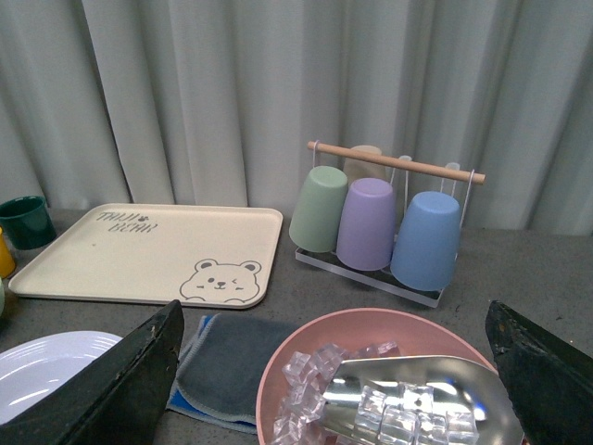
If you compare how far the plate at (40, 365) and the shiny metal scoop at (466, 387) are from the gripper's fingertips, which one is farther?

the plate

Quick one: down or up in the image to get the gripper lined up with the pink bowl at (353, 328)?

down

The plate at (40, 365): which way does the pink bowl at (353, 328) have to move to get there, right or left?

left

